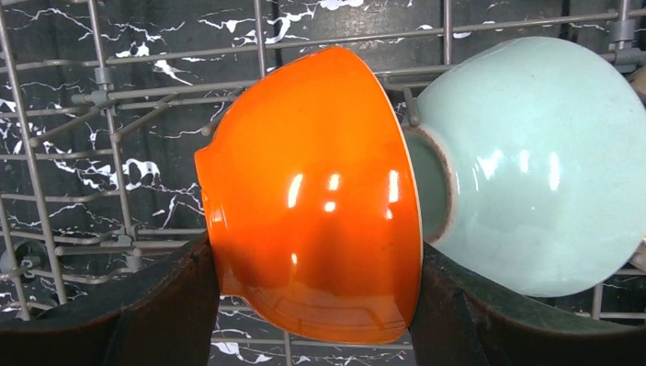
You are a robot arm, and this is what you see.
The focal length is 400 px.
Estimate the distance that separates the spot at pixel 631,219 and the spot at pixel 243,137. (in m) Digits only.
0.138
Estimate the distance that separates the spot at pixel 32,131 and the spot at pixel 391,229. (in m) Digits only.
0.331
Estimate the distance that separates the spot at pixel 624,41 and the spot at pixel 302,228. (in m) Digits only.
0.211
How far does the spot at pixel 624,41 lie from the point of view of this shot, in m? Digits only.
0.209
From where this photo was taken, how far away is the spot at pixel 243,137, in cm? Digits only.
11.6
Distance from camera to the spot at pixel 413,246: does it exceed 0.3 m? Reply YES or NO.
NO
